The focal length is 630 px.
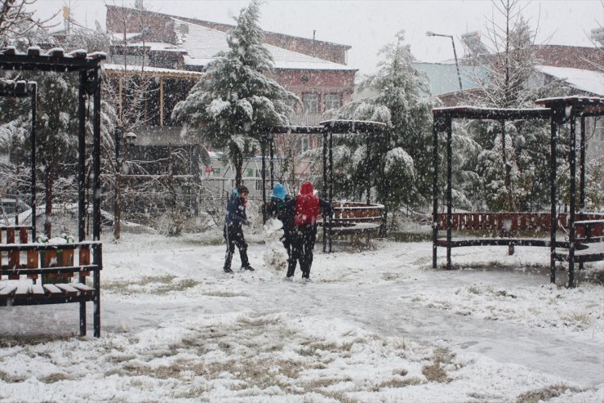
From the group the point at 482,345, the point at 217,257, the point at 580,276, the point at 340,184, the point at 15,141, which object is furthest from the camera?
the point at 340,184

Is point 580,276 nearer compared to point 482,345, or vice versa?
point 482,345

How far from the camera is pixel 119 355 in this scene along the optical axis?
6590 millimetres

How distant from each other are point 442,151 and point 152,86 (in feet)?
64.4

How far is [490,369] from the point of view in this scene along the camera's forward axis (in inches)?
245

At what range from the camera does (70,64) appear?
286 inches

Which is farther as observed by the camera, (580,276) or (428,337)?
(580,276)

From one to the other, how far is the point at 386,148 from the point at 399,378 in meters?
15.3

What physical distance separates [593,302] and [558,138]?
42.5 ft

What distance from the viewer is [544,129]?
23.4m

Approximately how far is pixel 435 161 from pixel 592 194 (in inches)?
399

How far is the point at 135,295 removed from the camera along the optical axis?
10.1m

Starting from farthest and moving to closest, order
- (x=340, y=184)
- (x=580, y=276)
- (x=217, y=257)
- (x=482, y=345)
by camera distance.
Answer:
(x=340, y=184) → (x=217, y=257) → (x=580, y=276) → (x=482, y=345)

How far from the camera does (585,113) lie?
12.4 metres

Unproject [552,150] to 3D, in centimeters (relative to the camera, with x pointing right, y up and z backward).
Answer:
(443, 90, -1124)

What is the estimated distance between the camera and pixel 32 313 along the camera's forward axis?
8531mm

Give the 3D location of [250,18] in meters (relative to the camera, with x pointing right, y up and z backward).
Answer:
(-1.68, 5.94, -20.61)

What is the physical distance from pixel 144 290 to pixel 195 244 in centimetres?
714

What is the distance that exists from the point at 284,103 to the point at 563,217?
33.8 feet

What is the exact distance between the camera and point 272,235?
494 inches

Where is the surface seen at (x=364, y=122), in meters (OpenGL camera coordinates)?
(1.62, 2.05, -16.45)

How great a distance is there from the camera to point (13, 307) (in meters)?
8.95
